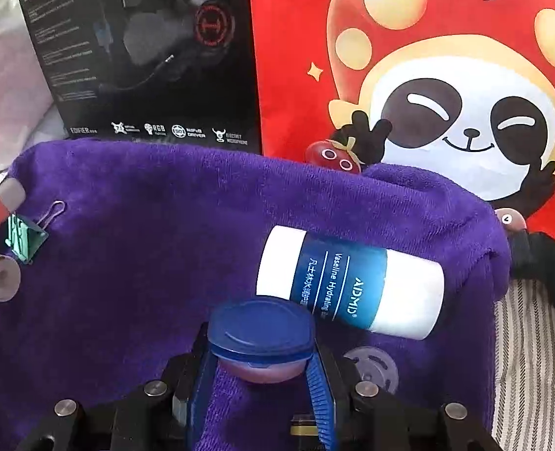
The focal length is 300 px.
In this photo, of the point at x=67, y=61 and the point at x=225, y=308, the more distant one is the point at x=67, y=61.
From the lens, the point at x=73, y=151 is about 180mm away.
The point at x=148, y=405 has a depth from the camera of 63mm.
